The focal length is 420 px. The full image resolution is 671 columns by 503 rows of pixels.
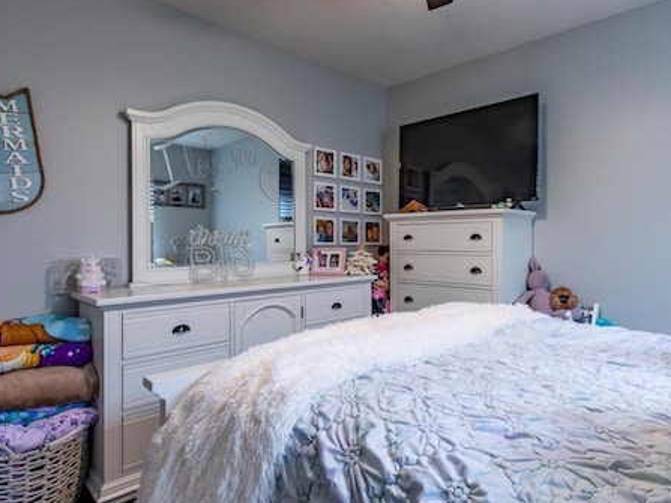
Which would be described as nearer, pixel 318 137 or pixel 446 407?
pixel 446 407

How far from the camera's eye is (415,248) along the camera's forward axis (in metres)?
2.99

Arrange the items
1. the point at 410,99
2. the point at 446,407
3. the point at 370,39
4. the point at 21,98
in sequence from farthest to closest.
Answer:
the point at 410,99 > the point at 370,39 > the point at 21,98 > the point at 446,407

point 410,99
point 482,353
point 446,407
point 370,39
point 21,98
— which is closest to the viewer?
point 446,407

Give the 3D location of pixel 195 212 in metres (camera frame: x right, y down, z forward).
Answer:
(-0.82, -0.24, 2.68)

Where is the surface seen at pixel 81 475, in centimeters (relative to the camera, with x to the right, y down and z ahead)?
(-110, 99, 206)

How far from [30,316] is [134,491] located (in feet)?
3.08

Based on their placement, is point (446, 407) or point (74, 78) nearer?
point (446, 407)

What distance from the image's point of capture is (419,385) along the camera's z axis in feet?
3.49

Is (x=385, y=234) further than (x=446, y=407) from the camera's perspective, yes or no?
Yes

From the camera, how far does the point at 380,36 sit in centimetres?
275

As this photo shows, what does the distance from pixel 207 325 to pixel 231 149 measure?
1185mm

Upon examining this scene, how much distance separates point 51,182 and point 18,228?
258 millimetres

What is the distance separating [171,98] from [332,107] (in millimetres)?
1228

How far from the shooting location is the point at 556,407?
893 mm

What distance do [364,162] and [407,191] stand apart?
1.62 feet

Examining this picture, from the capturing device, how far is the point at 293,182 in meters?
3.10

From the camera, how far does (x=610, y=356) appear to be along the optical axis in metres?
1.25

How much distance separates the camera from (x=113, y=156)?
7.93 ft

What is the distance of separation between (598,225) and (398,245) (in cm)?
135

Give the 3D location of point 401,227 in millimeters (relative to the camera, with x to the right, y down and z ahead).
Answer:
(505, -180, 3085)

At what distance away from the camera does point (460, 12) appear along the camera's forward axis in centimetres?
239

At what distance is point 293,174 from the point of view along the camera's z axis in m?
3.10
